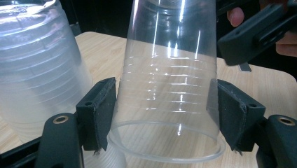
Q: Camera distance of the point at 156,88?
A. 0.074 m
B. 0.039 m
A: A
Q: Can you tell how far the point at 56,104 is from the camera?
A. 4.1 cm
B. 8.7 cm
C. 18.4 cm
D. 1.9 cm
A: B
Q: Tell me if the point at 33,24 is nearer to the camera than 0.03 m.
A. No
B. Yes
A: A
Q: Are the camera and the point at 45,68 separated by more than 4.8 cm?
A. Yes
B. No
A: A
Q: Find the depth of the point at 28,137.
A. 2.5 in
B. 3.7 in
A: B
